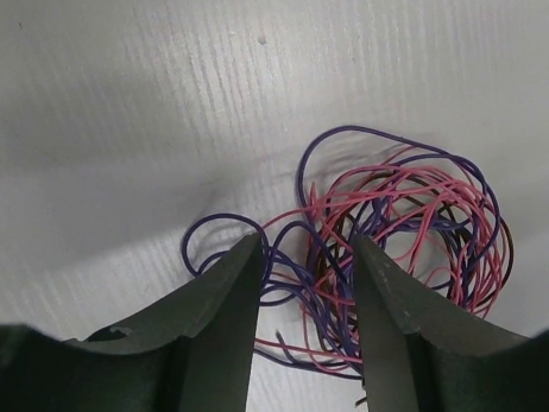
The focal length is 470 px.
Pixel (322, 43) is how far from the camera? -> approx. 17.6 cm
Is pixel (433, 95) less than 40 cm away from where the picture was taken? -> yes
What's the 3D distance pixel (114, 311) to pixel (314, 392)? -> approx. 10.3 cm
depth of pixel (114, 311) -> approx. 17.7 cm
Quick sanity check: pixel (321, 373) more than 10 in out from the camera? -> no
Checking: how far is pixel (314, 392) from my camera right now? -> approx. 22.2 cm
